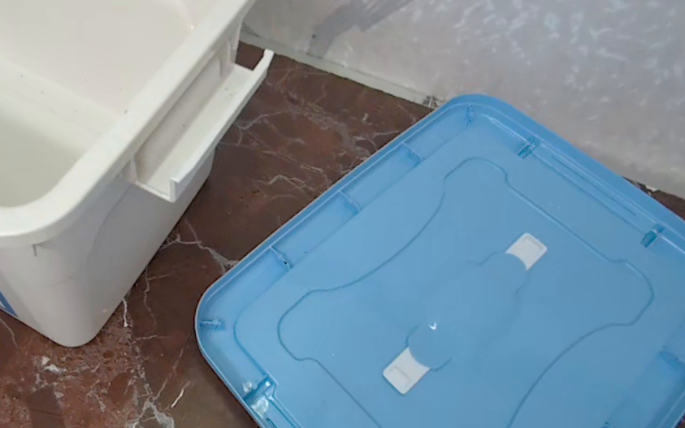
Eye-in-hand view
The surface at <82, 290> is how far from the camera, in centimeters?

27.5 cm

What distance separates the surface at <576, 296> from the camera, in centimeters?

44.8 cm

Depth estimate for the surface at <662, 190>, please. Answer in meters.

0.579 m

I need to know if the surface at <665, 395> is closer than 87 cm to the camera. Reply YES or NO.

YES

